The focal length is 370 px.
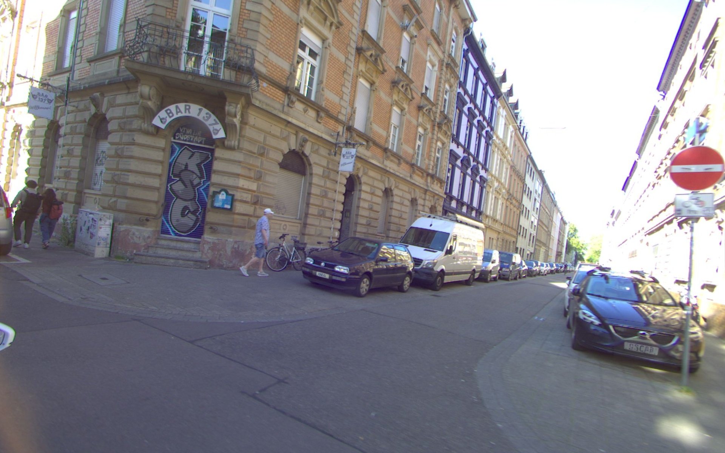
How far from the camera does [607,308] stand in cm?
638

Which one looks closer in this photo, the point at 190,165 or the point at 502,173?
the point at 190,165

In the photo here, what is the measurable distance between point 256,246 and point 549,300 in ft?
41.8

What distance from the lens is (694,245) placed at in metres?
14.4

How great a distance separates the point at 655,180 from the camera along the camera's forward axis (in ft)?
87.9

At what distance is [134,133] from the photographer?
31.7 ft

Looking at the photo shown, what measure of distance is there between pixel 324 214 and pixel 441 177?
1175 centimetres

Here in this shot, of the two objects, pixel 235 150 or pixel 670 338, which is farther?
pixel 235 150

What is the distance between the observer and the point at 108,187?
10201 mm

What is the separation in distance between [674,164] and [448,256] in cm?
880

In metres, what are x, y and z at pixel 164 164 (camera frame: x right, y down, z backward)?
(-5.32, -1.84, -9.93)

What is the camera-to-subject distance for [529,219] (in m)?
57.0

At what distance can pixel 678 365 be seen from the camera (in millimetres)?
5428

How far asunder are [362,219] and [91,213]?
31.0ft

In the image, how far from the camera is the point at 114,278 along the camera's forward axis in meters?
7.70

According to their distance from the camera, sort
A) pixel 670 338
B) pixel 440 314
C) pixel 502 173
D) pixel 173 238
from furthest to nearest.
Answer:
pixel 502 173 > pixel 173 238 > pixel 440 314 > pixel 670 338

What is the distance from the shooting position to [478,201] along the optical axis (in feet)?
105

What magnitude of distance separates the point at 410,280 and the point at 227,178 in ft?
20.1

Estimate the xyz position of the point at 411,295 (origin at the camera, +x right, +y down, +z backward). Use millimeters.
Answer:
(1457, 1743, -11542)

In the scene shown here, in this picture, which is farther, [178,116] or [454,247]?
[454,247]

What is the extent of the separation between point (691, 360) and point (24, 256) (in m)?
13.0

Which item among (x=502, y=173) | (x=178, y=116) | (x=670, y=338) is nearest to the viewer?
(x=670, y=338)

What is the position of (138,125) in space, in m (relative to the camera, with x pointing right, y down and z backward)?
(-5.83, -2.75, -9.60)
